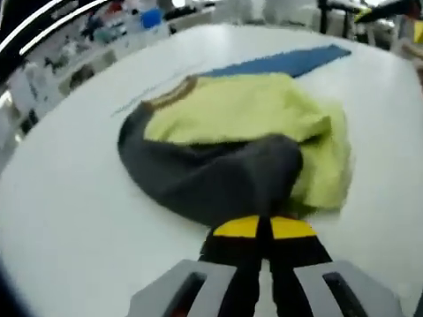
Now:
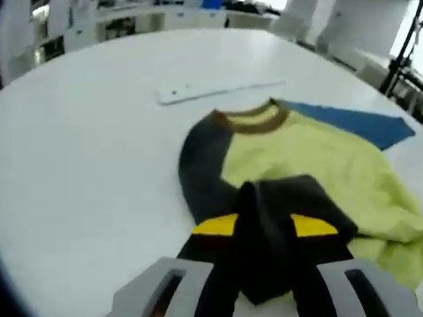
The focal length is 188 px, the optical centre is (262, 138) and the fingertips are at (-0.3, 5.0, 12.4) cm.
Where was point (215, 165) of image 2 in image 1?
[141, 134]
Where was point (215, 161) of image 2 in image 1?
[142, 131]
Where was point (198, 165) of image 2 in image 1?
[128, 139]
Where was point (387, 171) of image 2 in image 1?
[288, 89]
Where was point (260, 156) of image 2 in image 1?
[176, 117]
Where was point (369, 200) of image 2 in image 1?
[269, 116]
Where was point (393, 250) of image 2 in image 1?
[303, 154]
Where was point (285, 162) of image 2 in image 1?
[196, 113]
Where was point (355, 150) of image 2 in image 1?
[258, 84]
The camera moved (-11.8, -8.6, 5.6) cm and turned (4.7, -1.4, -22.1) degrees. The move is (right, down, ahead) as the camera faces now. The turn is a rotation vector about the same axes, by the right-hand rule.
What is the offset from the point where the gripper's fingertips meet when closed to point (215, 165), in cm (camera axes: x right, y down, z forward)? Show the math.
Same point in image 1: (141, 134)
Lens distortion: too large to triangulate
Depth by eye ≈ 20.2 cm
Right of the camera = (x - centre x) * depth / focal length = (215 - 262) * 20.2 / 188 = -5.0 cm
Down from the camera = (y - centre y) * depth / focal length = (165 - 138) * 20.2 / 188 = 2.9 cm
Offset = (right, down, depth) - fingertips = (-5.0, 2.9, 20.2) - (-0.3, 5.0, 12.4) = (-4.7, -2.1, 7.8) cm
Is that point where the fingertips would close? no
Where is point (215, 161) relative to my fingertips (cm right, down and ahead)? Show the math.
Same point in image 1: (142, 131)
Lens distortion: too large to triangulate
Depth by eye ≈ 20.8 cm
Right of the camera = (x - centre x) * depth / focal length = (215 - 262) * 20.8 / 188 = -5.2 cm
Down from the camera = (y - centre y) * depth / focal length = (161 - 138) * 20.8 / 188 = 2.5 cm
Offset = (right, down, depth) - fingertips = (-5.2, 2.5, 20.8) - (-0.3, 5.0, 12.4) = (-4.9, -2.5, 8.4) cm
Is that point where the fingertips would close? no
